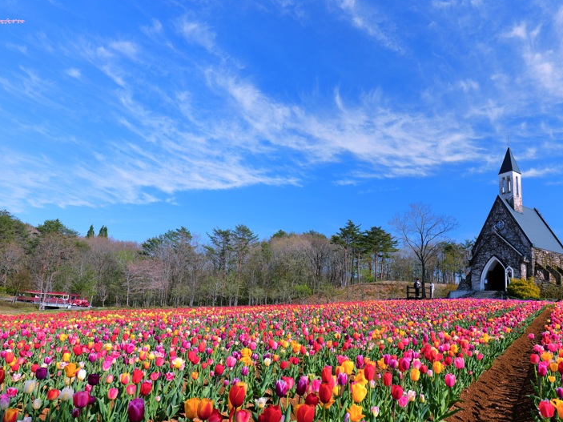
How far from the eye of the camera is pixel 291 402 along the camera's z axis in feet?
10.8

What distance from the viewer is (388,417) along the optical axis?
9.79ft

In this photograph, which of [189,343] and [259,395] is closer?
[259,395]

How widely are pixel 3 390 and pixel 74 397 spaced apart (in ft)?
6.54

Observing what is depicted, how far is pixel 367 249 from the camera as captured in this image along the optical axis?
60061 millimetres

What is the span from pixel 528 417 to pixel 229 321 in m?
7.74

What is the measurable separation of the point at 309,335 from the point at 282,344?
1195 millimetres

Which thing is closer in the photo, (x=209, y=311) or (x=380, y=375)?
(x=380, y=375)

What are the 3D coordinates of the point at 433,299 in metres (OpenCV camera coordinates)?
(8.75, 5.13, 22.11)

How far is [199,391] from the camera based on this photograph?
388 centimetres

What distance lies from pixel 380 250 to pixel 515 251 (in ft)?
82.6

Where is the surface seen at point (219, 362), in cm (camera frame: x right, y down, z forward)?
(-74, 185, 485)

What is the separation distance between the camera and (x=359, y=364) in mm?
4270

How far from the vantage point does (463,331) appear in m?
6.03

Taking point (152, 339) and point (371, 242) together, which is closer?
point (152, 339)

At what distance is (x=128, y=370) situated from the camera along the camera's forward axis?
13.8 ft

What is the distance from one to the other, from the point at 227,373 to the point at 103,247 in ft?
208

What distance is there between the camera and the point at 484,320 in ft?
28.0

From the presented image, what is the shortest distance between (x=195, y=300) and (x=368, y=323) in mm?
45661

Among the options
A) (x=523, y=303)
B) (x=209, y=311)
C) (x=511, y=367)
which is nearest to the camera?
(x=511, y=367)

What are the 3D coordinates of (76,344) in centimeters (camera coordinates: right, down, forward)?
(-268, 176, 536)

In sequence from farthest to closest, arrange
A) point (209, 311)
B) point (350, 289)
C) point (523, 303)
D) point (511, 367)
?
point (350, 289)
point (523, 303)
point (209, 311)
point (511, 367)

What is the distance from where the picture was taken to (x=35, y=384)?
3.40m
